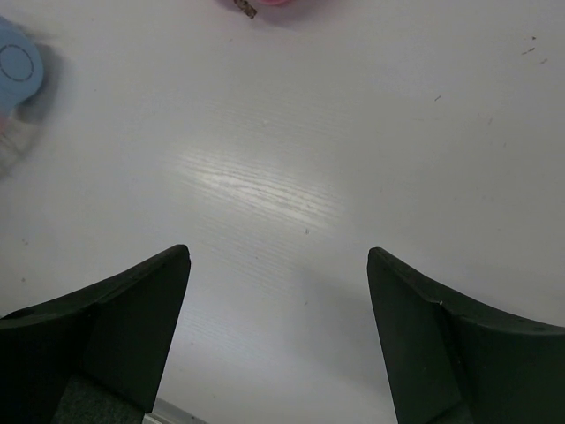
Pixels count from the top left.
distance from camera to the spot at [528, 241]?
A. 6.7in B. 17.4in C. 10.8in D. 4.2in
C. 10.8in
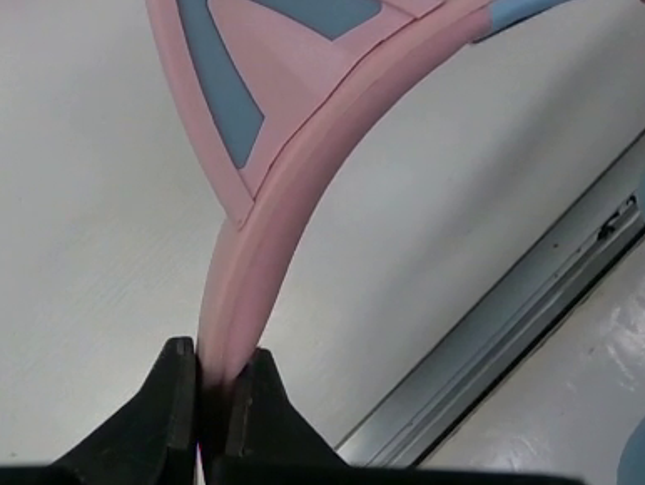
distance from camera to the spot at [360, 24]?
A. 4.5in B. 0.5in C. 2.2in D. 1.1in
A. 4.5in
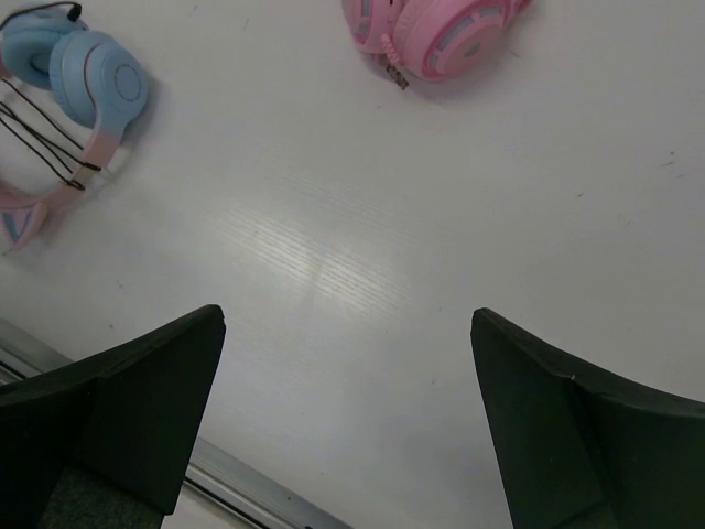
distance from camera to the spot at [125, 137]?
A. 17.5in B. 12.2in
A. 17.5in
